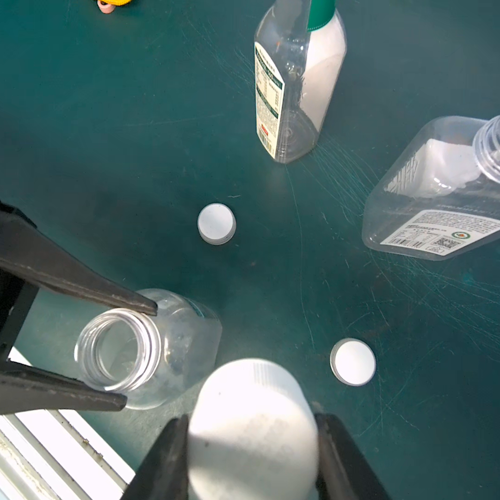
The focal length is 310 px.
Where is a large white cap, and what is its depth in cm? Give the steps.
Position in the image: (251, 424)
Edges: (189, 444), (317, 444)
Span in the image = 317 − 189 = 128 px
Physical span ≈ 3.4 cm
Distance from the camera = focal length × physical span ÷ span in the image = 310 × 3.4 ÷ 128 = 8.2 cm
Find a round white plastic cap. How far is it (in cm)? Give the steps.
Position in the image: (214, 218)
Edges: (210, 204), (223, 243)
Span in the image = √((223 − 210)² + (243 − 204)²) = 41 px
Physical span ≈ 4.2 cm
Distance from the camera = focal length × physical span ÷ span in the image = 310 × 4.2 ÷ 41 = 31.8 cm
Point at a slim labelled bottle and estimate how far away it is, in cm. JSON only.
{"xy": [301, 33], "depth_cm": 22.3}
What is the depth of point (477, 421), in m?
0.290
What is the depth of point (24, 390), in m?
0.141
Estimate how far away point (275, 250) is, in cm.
33.3
